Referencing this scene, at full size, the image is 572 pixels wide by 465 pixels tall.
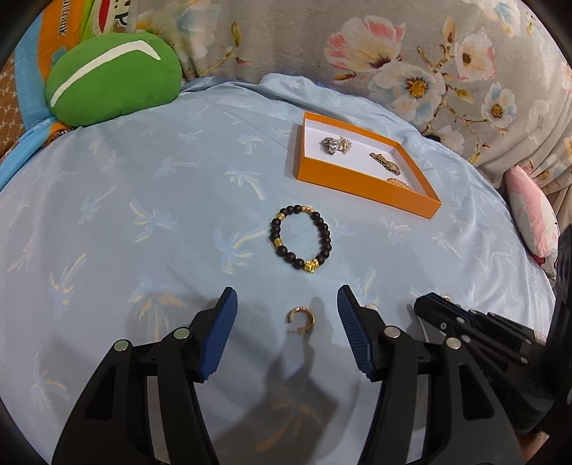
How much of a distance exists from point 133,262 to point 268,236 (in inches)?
4.32

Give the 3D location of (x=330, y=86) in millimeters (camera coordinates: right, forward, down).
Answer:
(115, 467, -373)

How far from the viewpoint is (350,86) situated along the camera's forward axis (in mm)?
457

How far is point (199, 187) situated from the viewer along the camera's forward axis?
203mm

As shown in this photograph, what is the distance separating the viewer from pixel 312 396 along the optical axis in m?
0.101

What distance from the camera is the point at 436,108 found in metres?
0.447

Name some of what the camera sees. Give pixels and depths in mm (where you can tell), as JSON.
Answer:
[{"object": "gold hoop earring", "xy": [300, 319]}, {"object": "bed sheet", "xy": [143, 222], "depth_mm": 157}]

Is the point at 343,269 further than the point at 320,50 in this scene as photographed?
No

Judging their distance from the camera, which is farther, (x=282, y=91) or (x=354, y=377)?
(x=282, y=91)

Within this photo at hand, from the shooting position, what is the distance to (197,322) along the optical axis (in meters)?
0.084

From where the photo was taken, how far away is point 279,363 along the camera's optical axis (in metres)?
0.113

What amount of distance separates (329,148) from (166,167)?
0.231m

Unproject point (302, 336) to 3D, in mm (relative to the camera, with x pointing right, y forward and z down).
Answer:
(10, 128, 66)

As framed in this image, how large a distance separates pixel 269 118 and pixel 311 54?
233 millimetres

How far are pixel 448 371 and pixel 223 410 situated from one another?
108mm

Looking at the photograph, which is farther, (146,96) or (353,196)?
(146,96)

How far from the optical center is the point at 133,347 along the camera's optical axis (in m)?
0.062

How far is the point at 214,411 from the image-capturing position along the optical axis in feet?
0.276
